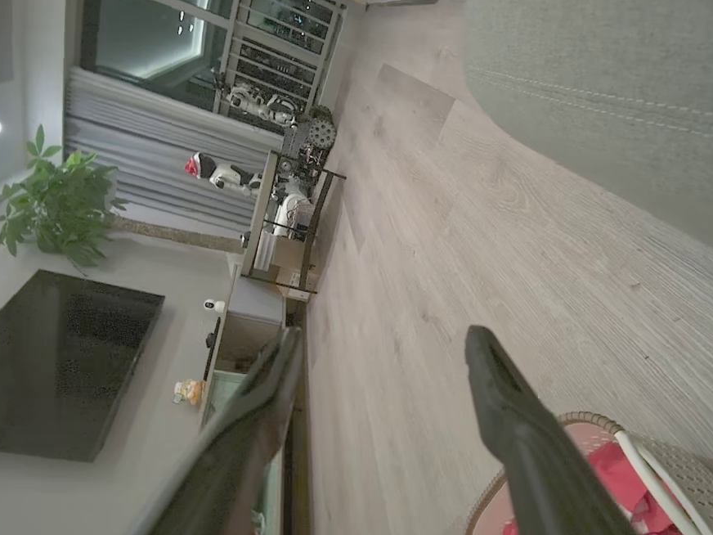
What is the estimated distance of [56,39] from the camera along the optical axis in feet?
10.653

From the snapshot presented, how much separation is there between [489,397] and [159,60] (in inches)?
173.37

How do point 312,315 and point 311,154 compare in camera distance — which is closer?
point 312,315

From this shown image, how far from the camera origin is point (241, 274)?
2.477 metres

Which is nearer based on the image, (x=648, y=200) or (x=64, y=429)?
(x=648, y=200)

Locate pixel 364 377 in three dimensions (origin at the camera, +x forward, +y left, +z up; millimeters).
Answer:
(1439, -30, -392)

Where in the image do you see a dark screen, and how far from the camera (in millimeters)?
(30, 364), 2203 millimeters

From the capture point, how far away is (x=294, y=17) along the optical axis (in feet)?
11.616

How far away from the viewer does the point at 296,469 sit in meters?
2.063

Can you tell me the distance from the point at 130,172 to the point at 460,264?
3672 millimetres

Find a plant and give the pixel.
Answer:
[58,204]

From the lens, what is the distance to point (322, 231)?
282.0 cm

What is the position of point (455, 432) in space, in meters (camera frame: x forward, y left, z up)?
(0.841, -0.210, -0.348)

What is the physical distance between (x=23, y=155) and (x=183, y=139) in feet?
4.454

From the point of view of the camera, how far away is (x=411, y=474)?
38.26 inches

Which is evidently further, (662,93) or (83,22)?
(83,22)

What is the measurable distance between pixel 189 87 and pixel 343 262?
2761mm

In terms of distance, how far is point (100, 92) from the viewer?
3498mm

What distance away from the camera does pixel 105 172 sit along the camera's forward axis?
3489mm

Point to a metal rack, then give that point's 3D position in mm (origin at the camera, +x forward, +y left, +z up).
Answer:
[288,208], at (3209, 522, 454)
